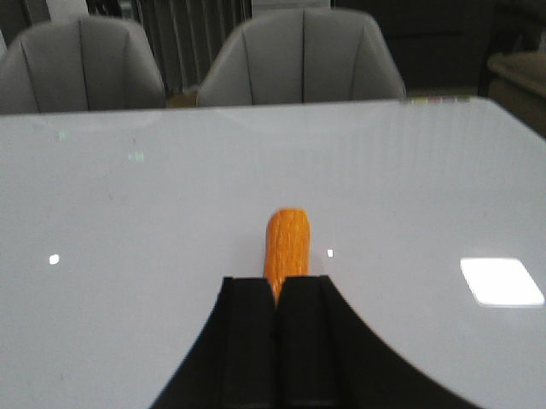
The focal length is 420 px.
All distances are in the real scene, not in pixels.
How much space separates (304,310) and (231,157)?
58.2 centimetres

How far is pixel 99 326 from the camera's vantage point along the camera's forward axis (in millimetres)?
357

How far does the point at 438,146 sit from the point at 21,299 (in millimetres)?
592

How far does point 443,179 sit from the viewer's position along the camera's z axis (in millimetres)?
563

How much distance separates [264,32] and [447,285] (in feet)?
2.654

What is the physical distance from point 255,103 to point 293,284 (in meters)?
0.957

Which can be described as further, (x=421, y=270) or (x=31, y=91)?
(x=31, y=91)

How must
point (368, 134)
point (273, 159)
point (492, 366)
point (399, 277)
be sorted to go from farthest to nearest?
point (368, 134)
point (273, 159)
point (399, 277)
point (492, 366)

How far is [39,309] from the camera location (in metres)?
0.378

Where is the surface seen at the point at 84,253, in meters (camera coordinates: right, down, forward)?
(-0.199, 0.063, 0.453)

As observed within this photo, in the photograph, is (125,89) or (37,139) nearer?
(37,139)

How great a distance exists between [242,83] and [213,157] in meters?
0.401

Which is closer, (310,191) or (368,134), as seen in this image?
(310,191)

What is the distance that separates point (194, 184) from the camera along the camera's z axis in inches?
23.21

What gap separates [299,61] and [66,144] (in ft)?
1.845

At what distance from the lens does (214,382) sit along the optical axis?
7.5cm

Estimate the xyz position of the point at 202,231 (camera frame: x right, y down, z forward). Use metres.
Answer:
(-0.077, 0.042, 0.480)

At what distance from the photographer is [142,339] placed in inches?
13.48

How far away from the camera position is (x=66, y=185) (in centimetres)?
60.8

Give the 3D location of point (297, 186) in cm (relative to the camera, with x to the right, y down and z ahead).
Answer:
(3.7, -1.2, 56.8)

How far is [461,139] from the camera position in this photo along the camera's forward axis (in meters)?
0.687

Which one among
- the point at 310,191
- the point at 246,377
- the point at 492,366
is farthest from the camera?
the point at 310,191

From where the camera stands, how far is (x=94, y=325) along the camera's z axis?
1.175 feet
